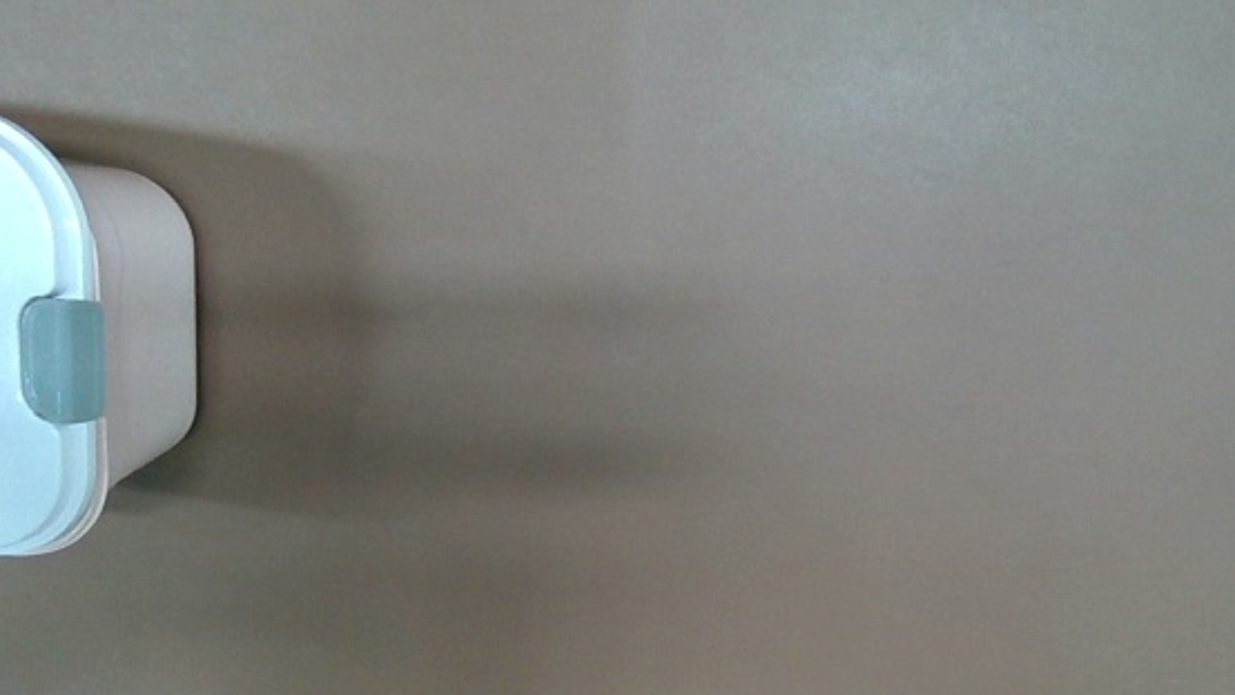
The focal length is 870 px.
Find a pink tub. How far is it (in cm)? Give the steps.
Position in the image: (143, 317)
Opposite edges: (83, 165), (83, 533)
Size in pixels = 533 - 165 = 368 px
Actual size ~ 21.0 cm
Depth = focal length * actual size / size in pixels = 870 * 21.0 / 368 = 49.6 cm
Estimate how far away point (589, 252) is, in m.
0.57
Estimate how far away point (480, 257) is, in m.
0.57
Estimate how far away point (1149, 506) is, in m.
0.59
